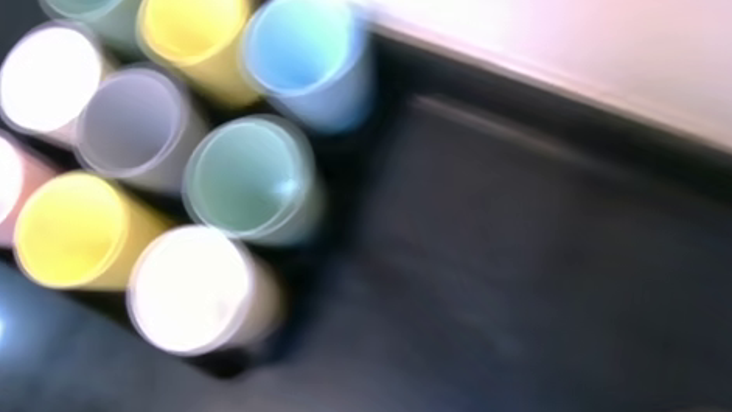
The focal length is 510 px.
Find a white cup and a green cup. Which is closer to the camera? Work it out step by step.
White cup: pixel (205, 299), depth ≈ 31.4 cm
Green cup: pixel (254, 195), depth ≈ 35.4 cm
Comparison: 31.4 < 35.4
Closer: white cup
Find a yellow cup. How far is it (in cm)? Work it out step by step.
Location: (84, 233)
Edges: (51, 286), (114, 188)
Size in pixels = √((114 − 51)² + (286 − 188)²) = 117 px
Actual size ≈ 7.4 cm
Depth = focal length × actual size ÷ size in pixels = 510 × 7.4 ÷ 117 = 32.3 cm
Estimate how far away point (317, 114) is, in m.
0.345
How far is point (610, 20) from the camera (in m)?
0.299
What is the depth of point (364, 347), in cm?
37.3
